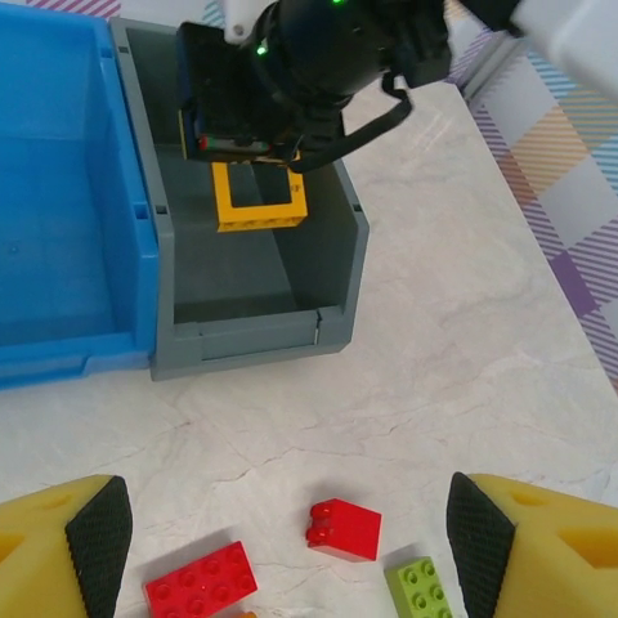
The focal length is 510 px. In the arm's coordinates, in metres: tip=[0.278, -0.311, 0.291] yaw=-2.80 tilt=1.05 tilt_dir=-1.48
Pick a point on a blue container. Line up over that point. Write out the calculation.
Blue container: pixel (18, 247)
Spot straight below the gripper: (110, 580)
Gap right in the picture ≈ -0.104 m
Gap up in the picture ≈ 0.217 m
Picture right, in the arm's axes = (cos(yaw), sin(yaw)) = (cos(-2.80), sin(-2.80)) = (-0.942, -0.335)
Picture up, in the arm's axes = (-sin(yaw), cos(yaw)) = (0.335, -0.942)
Move = gap right * picture right + gap up * picture up = -0.104 * (-0.942, -0.335) + 0.217 * (0.335, -0.942) = (0.171, -0.170) m
Goal = tip + move = (0.278, -0.311) + (0.171, -0.170) = (0.449, -0.481) m
Distance to move = sqrt(0.171^2 + (-0.170)^2) = 0.241 m
Lined up to begin with (within 0.02 m)? 0.241 >= 0.02, so no
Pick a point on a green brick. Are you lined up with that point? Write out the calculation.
Green brick: pixel (416, 591)
Spot straight below the gripper: (110, 580)
Gap right in the picture ≈ 0.205 m
Gap up in the picture ≈ -0.005 m
Picture right, in the arm's axes = (cos(yaw), sin(yaw)) = (cos(-2.80), sin(-2.80)) = (-0.942, -0.335)
Picture up, in the arm's axes = (-sin(yaw), cos(yaw)) = (0.335, -0.942)
Move = gap right * picture right + gap up * picture up = 0.205 * (-0.942, -0.335) + (-0.005) * (0.335, -0.942) = (-0.195, -0.064) m
Goal = tip + move = (0.278, -0.311) + (-0.195, -0.064) = (0.083, -0.375) m
Distance to move = sqrt((-0.195)^2 + (-0.064)^2) = 0.205 m
Lined up (within 0.02 m)? 0.205 >= 0.02, so no
